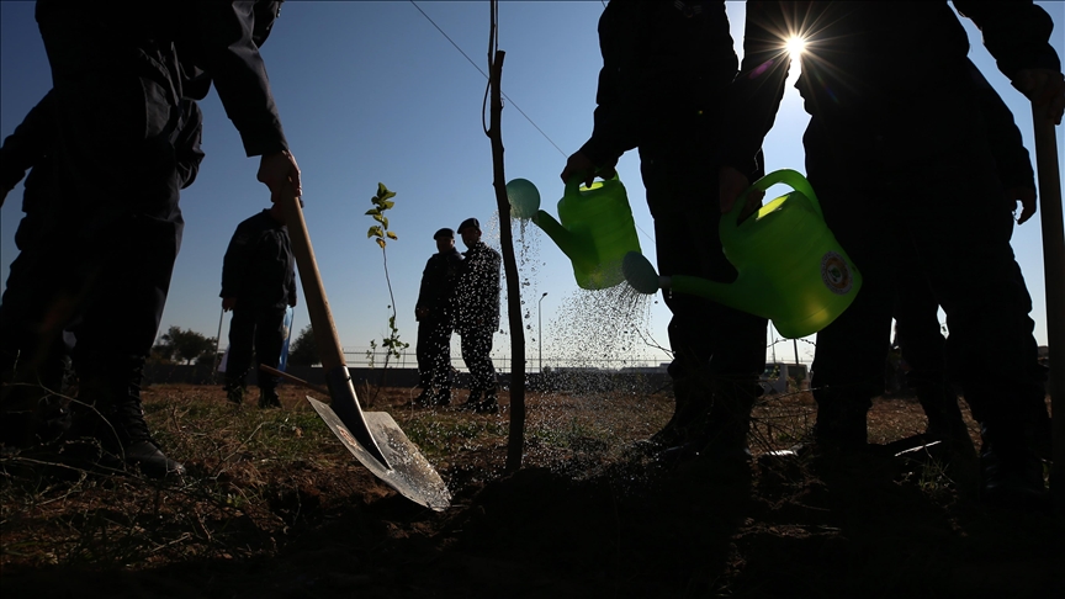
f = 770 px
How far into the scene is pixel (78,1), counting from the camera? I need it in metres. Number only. 1.87
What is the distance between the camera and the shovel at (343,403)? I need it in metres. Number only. 1.78
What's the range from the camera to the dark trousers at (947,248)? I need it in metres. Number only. 1.88
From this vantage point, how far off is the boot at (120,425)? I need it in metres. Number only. 1.86
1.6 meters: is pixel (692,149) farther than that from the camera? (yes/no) yes
